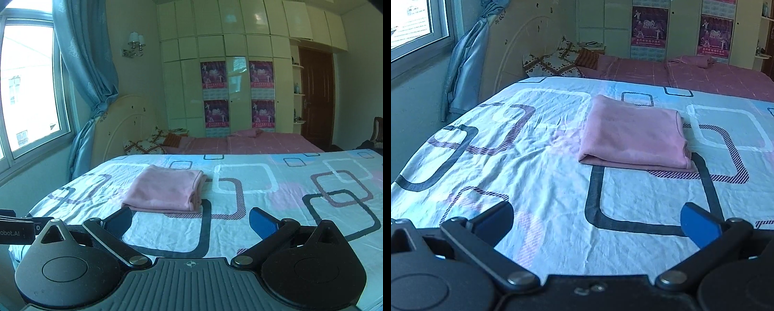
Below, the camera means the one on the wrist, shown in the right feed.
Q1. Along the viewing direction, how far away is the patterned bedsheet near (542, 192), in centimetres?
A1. About 43.6 centimetres.

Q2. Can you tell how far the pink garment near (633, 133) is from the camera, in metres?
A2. About 0.510 metres.

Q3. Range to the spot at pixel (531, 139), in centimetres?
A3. About 58.5 centimetres.

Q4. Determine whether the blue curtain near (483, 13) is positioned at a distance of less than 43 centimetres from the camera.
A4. No.

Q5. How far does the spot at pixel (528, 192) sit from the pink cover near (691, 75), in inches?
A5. About 66.5 inches.

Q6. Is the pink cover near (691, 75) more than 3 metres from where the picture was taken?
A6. No.

